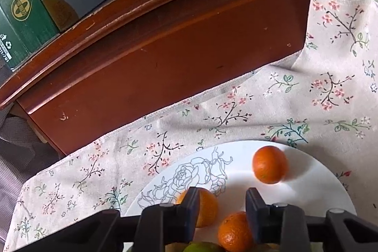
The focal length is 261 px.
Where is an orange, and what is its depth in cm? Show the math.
Pixel: (269, 164)
Edges: (261, 147), (278, 182)
Span in pixels = sqrt((278 - 261)**2 + (182 - 147)**2) = 39 px
Actual span ~ 3.0 cm
Depth = focal length * actual span / span in pixels = 261 * 3.0 / 39 = 20.1 cm
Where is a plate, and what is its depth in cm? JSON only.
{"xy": [310, 177], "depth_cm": 18.9}
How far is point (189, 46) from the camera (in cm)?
27.7
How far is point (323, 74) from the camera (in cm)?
27.2
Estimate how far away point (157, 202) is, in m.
0.23
